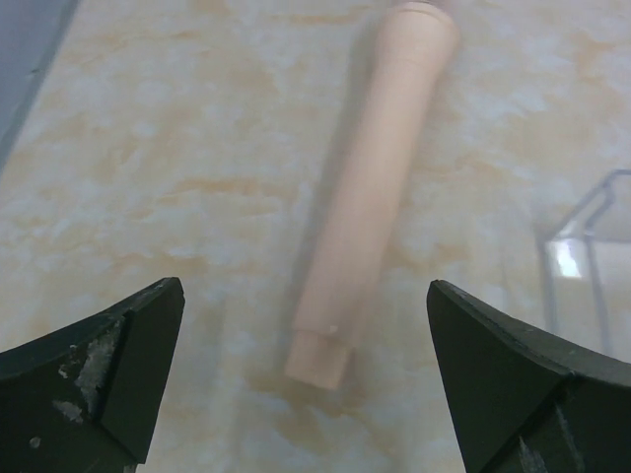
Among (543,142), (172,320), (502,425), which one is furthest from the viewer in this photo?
(543,142)

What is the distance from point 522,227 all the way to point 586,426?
0.179m

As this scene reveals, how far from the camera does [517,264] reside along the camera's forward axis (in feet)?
0.723

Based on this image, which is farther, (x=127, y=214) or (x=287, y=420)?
(x=127, y=214)

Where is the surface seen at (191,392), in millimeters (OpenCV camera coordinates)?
(-61, 76, 205)

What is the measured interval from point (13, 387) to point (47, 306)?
0.195m

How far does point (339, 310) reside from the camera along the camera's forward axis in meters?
0.193

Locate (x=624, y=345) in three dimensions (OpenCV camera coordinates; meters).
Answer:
(0.143, 0.051, 0.200)

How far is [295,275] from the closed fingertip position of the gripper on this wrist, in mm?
78

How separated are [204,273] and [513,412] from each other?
0.175 meters

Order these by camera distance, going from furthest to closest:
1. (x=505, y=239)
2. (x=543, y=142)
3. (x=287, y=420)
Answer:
(x=543, y=142) → (x=505, y=239) → (x=287, y=420)

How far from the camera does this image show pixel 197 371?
0.688 feet

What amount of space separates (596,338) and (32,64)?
0.436 meters

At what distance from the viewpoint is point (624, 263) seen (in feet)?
0.709

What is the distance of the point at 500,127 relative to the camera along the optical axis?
255 mm

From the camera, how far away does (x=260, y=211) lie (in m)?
0.244

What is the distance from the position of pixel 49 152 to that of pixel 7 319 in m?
0.111

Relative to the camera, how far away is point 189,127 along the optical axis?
272 mm

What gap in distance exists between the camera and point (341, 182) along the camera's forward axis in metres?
0.219

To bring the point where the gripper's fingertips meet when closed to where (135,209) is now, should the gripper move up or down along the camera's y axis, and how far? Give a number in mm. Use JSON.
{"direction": "up", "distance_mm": 35}

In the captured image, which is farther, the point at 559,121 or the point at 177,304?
the point at 559,121

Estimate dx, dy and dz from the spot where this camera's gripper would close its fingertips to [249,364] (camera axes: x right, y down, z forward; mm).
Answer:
(-28, 44, 60)

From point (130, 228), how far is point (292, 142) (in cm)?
10.9

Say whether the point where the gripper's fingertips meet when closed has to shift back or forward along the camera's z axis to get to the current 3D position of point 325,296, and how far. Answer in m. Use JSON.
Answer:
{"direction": "forward", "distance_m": 0.046}

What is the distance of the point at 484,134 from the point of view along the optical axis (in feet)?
0.831

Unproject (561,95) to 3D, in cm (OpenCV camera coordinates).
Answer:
(14.9, -8.6, 26.1)
